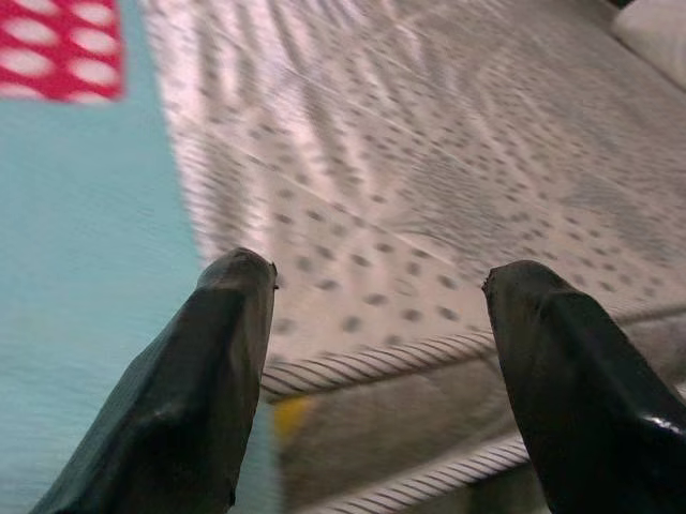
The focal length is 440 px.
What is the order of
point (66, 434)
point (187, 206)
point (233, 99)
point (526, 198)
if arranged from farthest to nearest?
point (526, 198) → point (233, 99) → point (187, 206) → point (66, 434)

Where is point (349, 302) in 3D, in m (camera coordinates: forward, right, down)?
(0.181, 0.002, 0.021)

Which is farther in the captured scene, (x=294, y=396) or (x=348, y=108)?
(x=348, y=108)

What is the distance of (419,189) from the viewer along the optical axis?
25.4 centimetres

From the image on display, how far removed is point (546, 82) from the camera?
472 millimetres

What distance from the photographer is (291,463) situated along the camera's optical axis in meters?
0.16

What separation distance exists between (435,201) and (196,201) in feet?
0.43

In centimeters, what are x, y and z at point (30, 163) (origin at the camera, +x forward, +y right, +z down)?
(16.8, -12.2, -3.4)

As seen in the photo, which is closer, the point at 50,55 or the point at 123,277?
the point at 123,277

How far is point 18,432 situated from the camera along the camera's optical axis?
0.11 m

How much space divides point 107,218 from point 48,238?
20 mm

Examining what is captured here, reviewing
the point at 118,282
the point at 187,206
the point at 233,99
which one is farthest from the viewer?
the point at 233,99

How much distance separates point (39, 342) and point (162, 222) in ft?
0.20

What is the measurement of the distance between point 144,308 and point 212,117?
12.9 cm

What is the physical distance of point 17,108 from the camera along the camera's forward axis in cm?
18.6

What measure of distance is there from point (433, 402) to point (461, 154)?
180 mm

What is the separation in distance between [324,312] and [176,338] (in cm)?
11.0

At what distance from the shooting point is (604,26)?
2.733ft

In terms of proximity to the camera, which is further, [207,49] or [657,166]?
[657,166]

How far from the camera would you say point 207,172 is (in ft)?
0.67

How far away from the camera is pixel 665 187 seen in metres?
0.39

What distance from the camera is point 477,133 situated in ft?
1.08

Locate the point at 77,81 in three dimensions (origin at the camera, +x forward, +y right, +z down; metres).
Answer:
(0.211, -0.130, -0.083)
